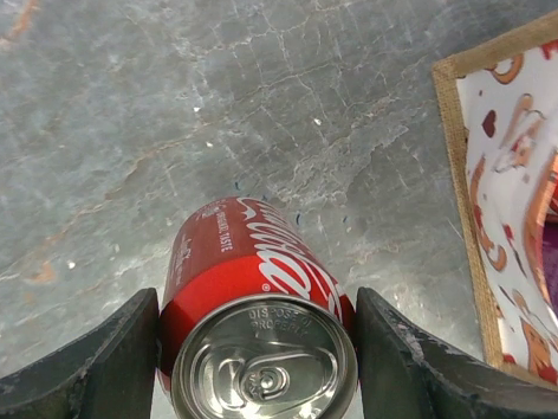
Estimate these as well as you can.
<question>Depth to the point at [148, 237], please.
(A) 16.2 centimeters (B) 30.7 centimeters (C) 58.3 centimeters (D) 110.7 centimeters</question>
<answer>B</answer>
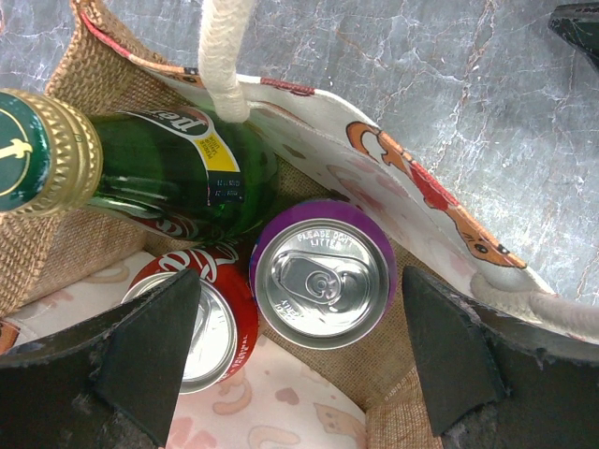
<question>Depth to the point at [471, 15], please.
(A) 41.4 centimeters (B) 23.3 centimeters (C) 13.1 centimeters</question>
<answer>B</answer>
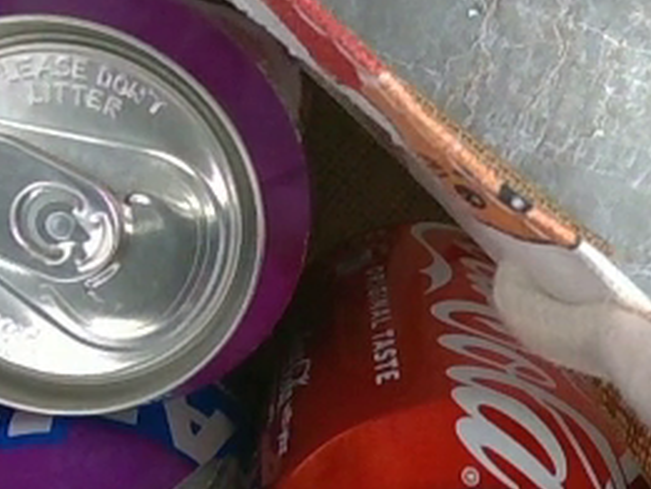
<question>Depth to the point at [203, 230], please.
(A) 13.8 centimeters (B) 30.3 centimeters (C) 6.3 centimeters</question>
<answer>A</answer>
